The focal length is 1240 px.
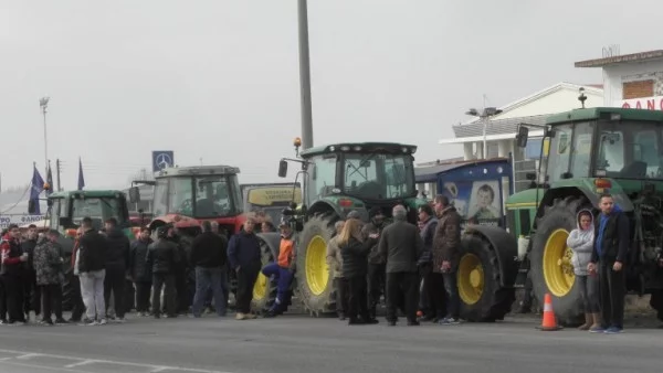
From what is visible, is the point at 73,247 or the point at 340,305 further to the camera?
the point at 73,247

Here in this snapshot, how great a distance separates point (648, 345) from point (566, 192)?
418cm

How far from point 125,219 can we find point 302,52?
234 inches

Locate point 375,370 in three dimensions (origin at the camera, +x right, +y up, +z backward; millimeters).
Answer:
(440, -1854, -12469)

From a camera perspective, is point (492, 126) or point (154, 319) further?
point (492, 126)

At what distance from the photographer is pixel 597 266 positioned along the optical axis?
52.0 ft

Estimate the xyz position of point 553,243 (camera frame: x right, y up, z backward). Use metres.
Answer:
(3.08, -0.79, -17.22)

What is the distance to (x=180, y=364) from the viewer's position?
539 inches

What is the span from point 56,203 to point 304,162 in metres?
8.54

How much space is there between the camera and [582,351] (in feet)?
43.6

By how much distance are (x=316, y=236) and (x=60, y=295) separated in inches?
193

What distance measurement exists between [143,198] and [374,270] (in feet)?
123

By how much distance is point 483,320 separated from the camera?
59.7 feet

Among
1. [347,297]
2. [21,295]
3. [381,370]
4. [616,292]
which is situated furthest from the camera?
[21,295]

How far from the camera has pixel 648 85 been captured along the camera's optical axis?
5269 centimetres

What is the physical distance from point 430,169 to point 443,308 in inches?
619

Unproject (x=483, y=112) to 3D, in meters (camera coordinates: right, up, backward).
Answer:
(6.79, 3.33, -55.31)

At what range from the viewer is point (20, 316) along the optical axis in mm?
22609

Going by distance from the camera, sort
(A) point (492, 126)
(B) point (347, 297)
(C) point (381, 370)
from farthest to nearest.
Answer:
(A) point (492, 126) → (B) point (347, 297) → (C) point (381, 370)

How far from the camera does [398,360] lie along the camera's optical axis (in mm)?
13289

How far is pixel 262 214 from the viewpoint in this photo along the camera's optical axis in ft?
91.2

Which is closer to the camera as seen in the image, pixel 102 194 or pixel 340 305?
pixel 340 305

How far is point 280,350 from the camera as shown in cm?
1496
